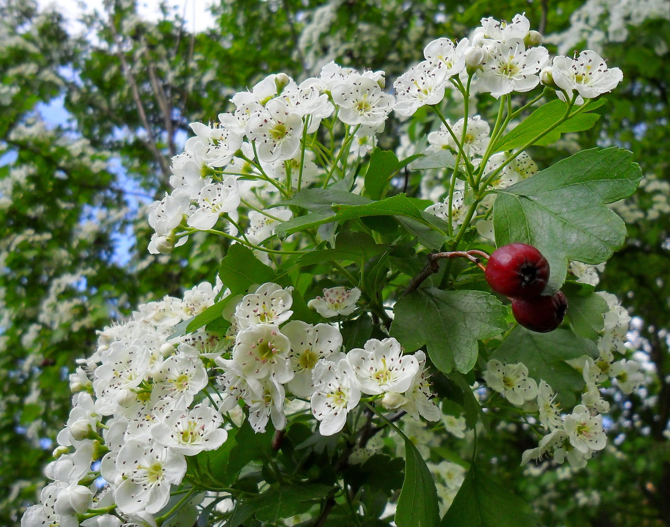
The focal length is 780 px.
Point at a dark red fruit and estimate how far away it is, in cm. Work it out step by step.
Location: (517, 271)
Opposite edges: (486, 267), (548, 275)
Size in pixels = √((548 - 486)² + (275 - 267)²) = 63 px
Physical size ≈ 1.1 cm
Distance from the camera = focal length · physical size / size in pixels = 780 · 1.1 / 63 = 13.6 cm
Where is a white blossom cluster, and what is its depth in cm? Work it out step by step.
Location: (195, 410)
Opposite edges: (21, 521), (423, 353)
Size in pixels = √((423 - 21)² + (521 - 353)²) = 436 px
Physical size ≈ 8.6 cm
Distance from the camera = focal length · physical size / size in pixels = 780 · 8.6 / 436 = 15.4 cm
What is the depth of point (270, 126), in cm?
16.3
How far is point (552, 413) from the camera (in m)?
0.175
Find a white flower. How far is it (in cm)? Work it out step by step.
Location: (309, 351)
Opposite edges: (296, 395), (317, 324)
Size in pixels = √((317 - 296)² + (395 - 324)²) = 74 px
Physical size ≈ 1.5 cm
Distance from the camera = focal length · physical size / size in pixels = 780 · 1.5 / 74 = 15.8 cm
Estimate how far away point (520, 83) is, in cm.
15.5
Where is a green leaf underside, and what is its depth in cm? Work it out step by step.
Location: (352, 214)
Opposite edges: (277, 226), (415, 206)
Size in pixels = √((415 - 277)² + (226 - 206)²) = 139 px
Physical size ≈ 2.6 cm
Distance from the camera = focal length · physical size / size in pixels = 780 · 2.6 / 139 = 14.6 cm
